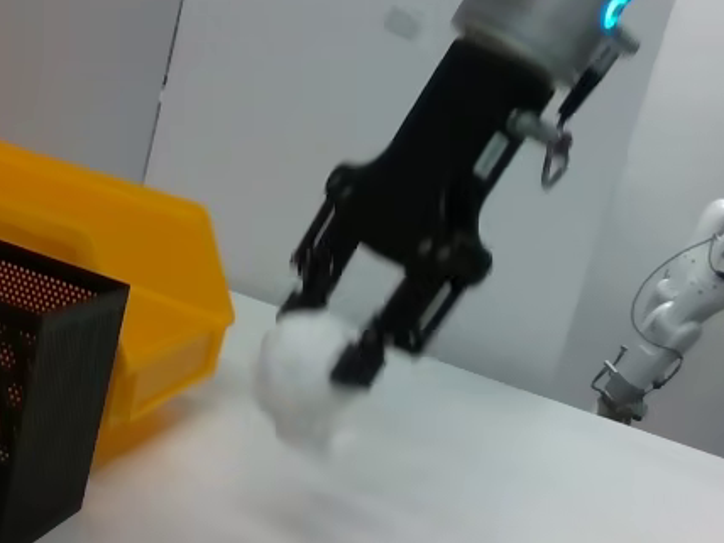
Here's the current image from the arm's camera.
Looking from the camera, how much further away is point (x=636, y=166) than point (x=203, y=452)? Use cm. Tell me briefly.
Point (x=636, y=166) sits deeper in the scene than point (x=203, y=452), by 191.3 cm.
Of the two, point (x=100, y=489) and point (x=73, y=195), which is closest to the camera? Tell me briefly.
Of point (x=73, y=195) and point (x=100, y=489), the one nearer the lens is point (x=100, y=489).
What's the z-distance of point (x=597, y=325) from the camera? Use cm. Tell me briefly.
Seen from the camera, point (x=597, y=325) lies at a depth of 257.0 cm.
